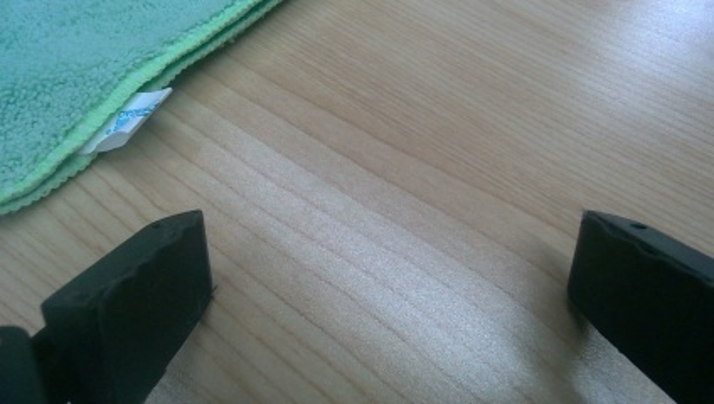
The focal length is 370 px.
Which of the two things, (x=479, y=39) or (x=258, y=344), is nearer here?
(x=258, y=344)

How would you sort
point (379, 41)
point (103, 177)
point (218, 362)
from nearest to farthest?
point (218, 362)
point (103, 177)
point (379, 41)

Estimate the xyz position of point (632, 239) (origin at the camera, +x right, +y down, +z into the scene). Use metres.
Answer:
(0.052, 0.007, 0.068)

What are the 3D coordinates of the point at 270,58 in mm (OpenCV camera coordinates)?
(-31, -52, 133)

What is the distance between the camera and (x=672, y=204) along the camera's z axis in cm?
10.6

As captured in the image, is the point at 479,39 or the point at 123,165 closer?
the point at 123,165

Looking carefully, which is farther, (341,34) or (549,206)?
(341,34)

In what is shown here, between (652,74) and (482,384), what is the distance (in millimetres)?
124

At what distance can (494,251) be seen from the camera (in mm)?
100

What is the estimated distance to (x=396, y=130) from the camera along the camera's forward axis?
0.118 meters

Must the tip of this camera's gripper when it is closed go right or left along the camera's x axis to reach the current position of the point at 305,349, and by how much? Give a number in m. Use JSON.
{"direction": "left", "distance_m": 0.021}

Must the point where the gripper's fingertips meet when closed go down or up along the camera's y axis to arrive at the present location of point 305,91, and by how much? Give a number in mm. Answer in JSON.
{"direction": "up", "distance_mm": 44}

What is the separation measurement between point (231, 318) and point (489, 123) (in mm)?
97

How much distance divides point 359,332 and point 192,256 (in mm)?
43

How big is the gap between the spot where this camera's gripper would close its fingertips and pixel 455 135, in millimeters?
36

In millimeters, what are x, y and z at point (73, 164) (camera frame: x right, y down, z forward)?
(-85, -11, 109)

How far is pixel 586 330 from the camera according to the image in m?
0.091

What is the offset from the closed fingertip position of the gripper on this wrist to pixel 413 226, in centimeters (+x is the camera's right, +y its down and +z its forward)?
(0.7, 0.0, -0.9)

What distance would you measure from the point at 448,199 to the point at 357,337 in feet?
0.153

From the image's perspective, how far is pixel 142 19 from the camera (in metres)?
0.128

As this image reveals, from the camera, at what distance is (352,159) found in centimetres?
11.4

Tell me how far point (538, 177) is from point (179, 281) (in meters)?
0.100

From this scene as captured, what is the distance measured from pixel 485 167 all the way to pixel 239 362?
8.7 cm

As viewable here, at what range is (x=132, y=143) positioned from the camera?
116 mm

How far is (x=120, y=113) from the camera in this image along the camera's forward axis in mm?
109

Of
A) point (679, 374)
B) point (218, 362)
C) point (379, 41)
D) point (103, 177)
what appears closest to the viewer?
point (679, 374)

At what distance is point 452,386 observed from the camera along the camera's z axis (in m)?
0.085
